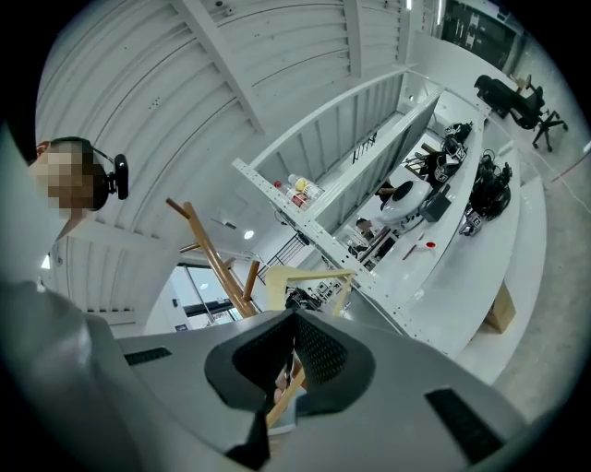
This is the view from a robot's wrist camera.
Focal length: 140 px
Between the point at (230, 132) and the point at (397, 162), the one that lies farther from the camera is the point at (230, 132).
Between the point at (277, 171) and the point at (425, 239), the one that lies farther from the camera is the point at (277, 171).
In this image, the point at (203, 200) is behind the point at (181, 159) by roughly forty-six centimetres.
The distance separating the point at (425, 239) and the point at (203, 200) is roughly one hundred ninety-nine centimetres.
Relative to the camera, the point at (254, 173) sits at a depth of sixty-one centimetres.
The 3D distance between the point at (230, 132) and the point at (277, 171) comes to ninety-nine centimetres.
